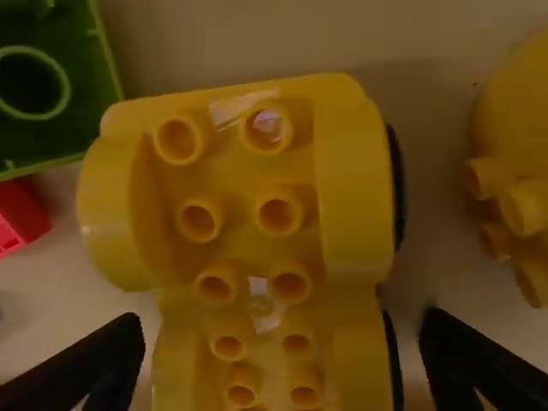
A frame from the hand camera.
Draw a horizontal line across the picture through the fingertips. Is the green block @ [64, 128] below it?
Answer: No.
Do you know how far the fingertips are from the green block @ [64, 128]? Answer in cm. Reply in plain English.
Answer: The straight-line distance between the gripper tips and the green block @ [64, 128] is 7.4 cm.
